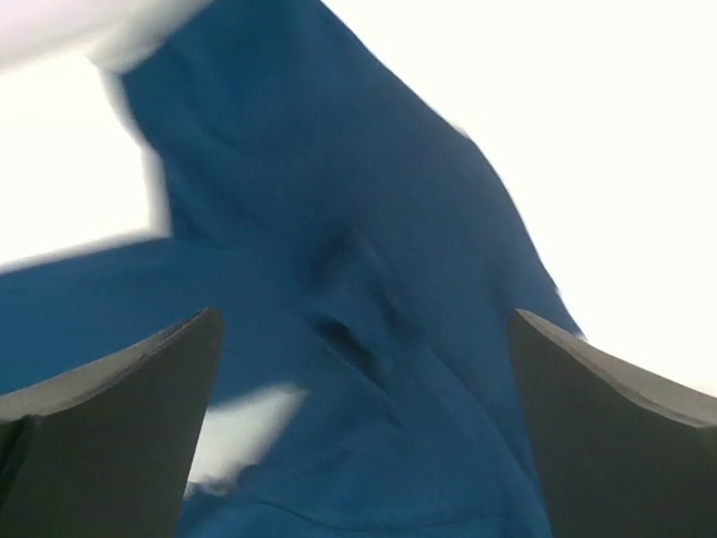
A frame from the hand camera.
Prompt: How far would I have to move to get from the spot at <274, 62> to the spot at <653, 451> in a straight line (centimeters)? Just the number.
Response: 32.3

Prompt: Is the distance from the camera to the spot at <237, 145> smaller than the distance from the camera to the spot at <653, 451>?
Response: No.

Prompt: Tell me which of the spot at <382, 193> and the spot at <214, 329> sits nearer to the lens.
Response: spot at <214, 329>

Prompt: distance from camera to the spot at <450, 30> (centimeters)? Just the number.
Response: 33.0

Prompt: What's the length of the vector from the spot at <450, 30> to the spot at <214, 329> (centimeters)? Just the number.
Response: 27.7

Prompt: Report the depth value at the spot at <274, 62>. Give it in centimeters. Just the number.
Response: 33.0

